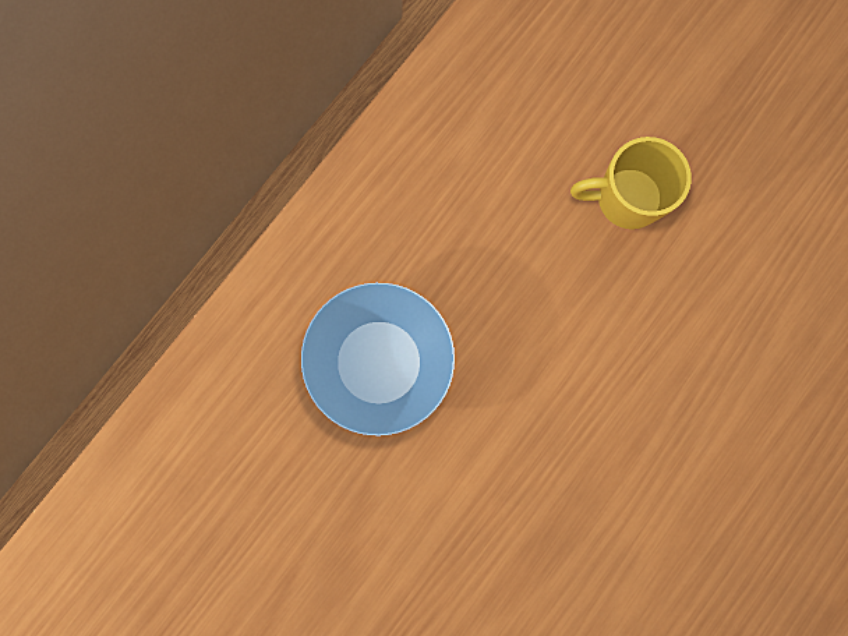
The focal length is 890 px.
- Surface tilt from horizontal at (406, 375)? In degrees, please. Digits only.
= 0
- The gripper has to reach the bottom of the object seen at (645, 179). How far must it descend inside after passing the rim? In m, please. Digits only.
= 0.07
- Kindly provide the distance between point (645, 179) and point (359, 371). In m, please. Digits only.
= 0.35
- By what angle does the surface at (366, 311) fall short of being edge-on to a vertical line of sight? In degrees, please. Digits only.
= 40
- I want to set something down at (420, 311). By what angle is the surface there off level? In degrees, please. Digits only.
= 53
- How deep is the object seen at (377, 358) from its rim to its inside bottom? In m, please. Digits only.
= 0.04
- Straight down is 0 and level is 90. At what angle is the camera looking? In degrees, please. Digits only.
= 9
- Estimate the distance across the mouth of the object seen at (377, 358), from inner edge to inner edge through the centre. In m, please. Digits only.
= 0.14
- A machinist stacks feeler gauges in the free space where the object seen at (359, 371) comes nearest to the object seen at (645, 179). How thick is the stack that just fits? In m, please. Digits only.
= 0.18
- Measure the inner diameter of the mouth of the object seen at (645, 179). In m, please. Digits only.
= 0.07
